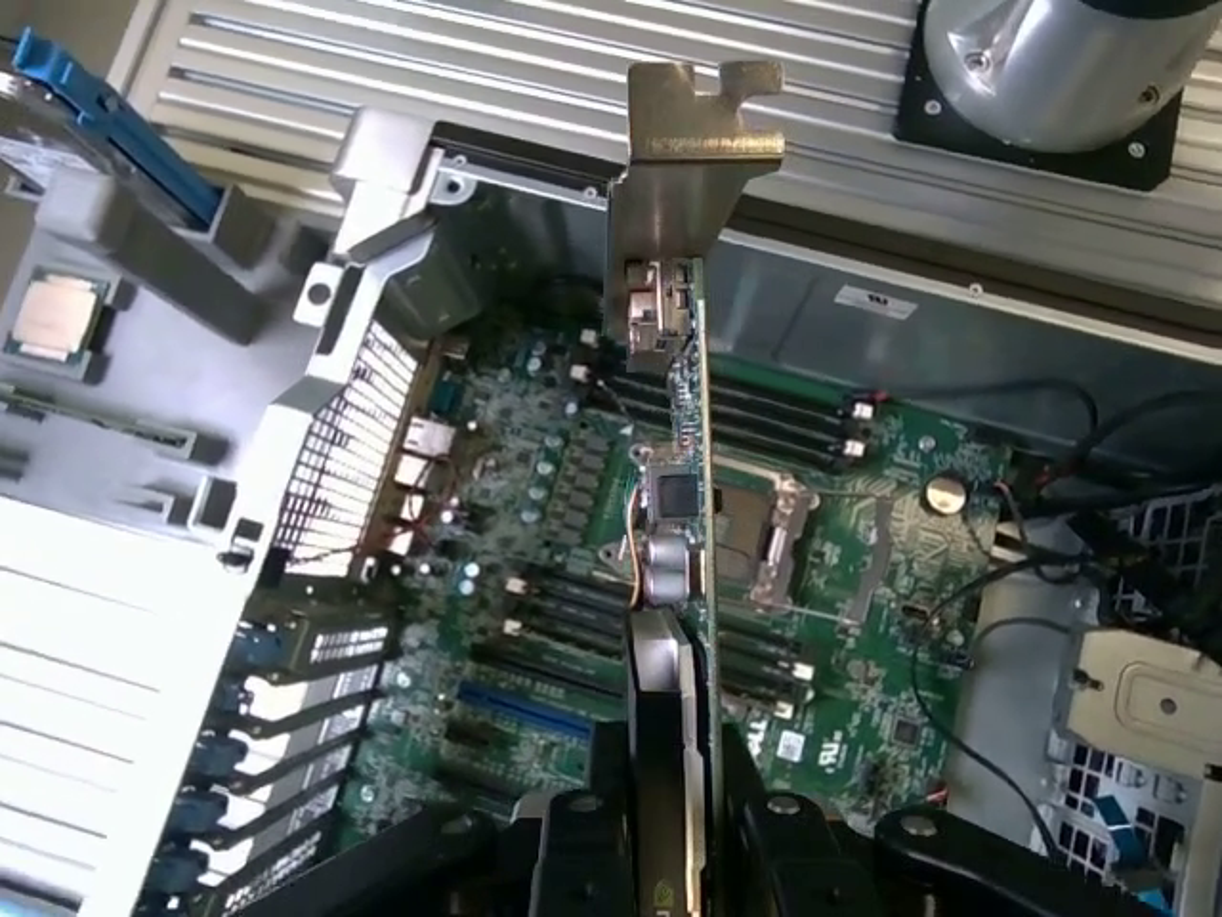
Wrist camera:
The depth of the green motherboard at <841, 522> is 39 cm.
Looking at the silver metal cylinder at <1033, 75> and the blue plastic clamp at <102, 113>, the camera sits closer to the blue plastic clamp.
